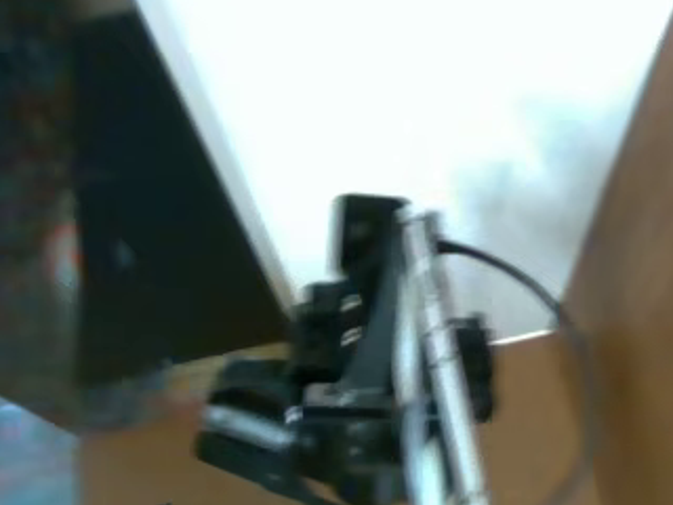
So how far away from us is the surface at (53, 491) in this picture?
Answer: 110.1 cm.
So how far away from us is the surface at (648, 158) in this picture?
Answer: 58.8 cm.
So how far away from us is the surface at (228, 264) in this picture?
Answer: 92.1 cm.
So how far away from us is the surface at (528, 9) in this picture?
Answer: 49.4 cm.
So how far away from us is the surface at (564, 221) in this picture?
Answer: 77.2 cm.
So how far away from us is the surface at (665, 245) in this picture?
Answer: 58.0 cm.
